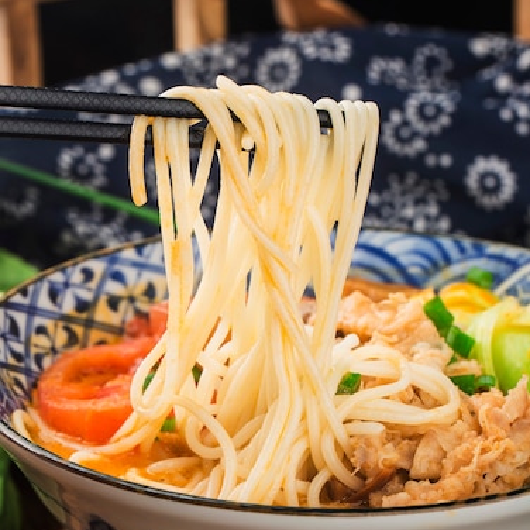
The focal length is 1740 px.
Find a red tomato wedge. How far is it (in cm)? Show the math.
Position in the image: (90, 389)
Endpoints: (48, 424), (151, 336)
Size in the image = sqrt((151 - 48)^2 + (424 - 336)^2) = 135 px
Actual size ≈ 4.6 cm
Depth = focal length * actual size / size in the image = 1740 * 4.6 / 135 = 59.3 cm
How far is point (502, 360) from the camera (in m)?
0.582
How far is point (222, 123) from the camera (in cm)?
51.0
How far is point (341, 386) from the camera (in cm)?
55.5
